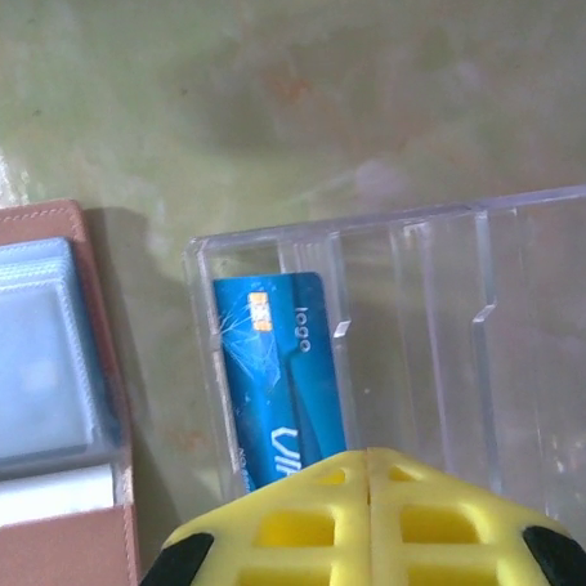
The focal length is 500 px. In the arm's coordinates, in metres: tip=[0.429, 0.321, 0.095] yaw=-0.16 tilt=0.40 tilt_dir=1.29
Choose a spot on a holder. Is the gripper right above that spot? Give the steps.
Holder: pixel (19, 380)
Where the gripper would land: (354, 378)
Offset right in the image: about -0.104 m
Offset up in the image: about 0.004 m
Image right, in the arm's axes = (cos(yaw), sin(yaw)) = (cos(-0.16), sin(-0.16)) = (0.987, -0.159)
Image up, in the arm's axes = (-sin(yaw), cos(yaw)) = (0.159, 0.987)
Move = offset right * image right + offset up * image up = -0.104 * (0.987, -0.159) + 0.004 * (0.159, 0.987) = (-0.102, 0.020) m
Goal = tip + move = (0.429, 0.321) + (-0.102, 0.020) = (0.327, 0.341) m
Length of the move = sqrt((-0.102)^2 + 0.020^2) = 0.104 m
Lined up (within 0.02 m)? 0.104 >= 0.02, so no
